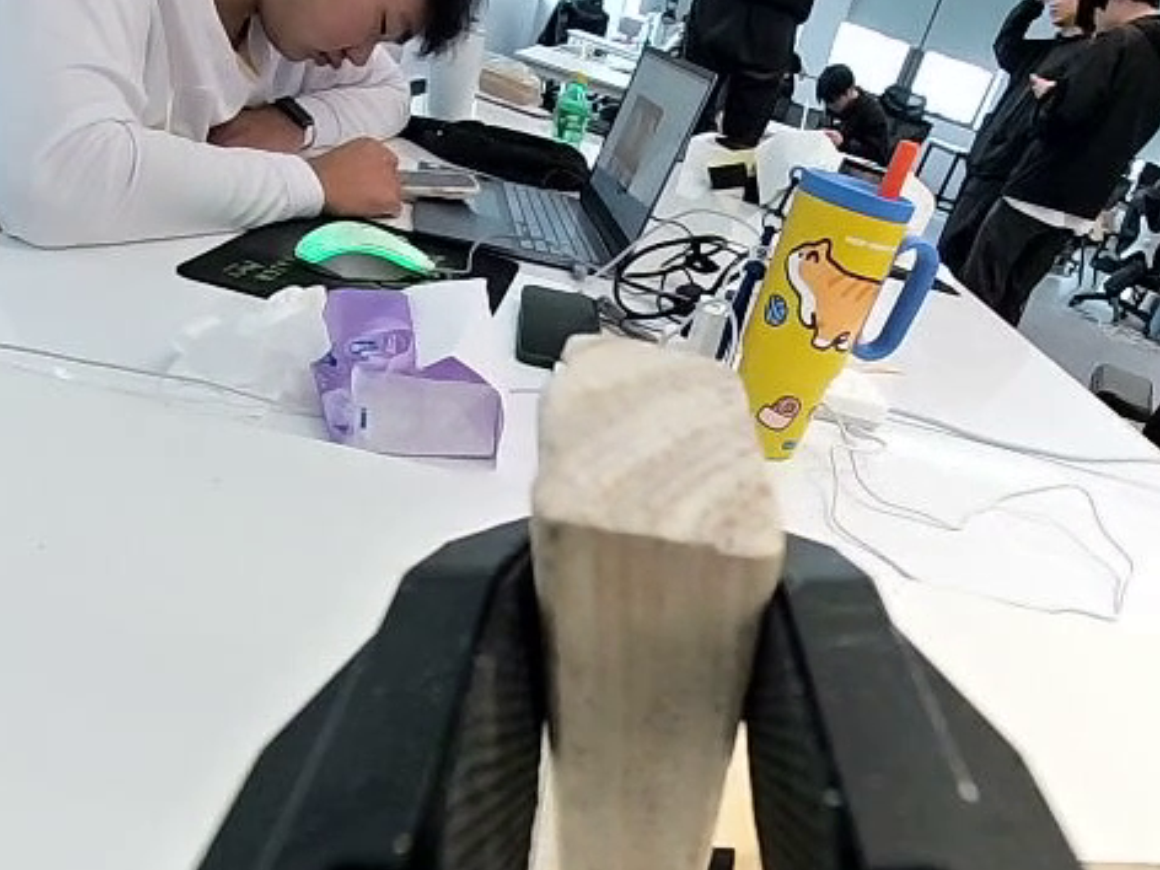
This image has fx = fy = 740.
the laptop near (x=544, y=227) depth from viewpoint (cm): 100
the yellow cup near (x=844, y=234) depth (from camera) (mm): 517
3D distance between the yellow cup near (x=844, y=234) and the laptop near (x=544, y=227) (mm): 574
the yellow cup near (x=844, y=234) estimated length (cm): 21
